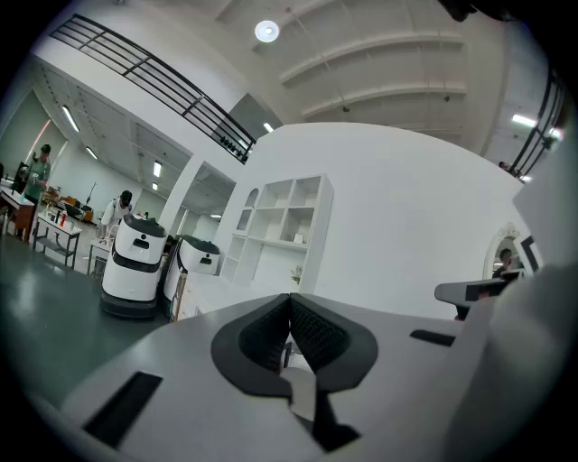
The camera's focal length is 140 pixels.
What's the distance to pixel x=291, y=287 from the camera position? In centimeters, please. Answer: Approx. 116 centimeters
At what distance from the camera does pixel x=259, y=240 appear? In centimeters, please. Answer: Approx. 127 centimeters
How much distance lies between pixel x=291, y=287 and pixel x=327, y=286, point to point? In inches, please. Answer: Approx. 13 inches
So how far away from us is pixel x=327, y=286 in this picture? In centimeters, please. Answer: Approx. 100 centimeters
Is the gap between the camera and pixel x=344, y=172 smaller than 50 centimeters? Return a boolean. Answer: False
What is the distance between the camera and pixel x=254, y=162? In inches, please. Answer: Approx. 98 inches
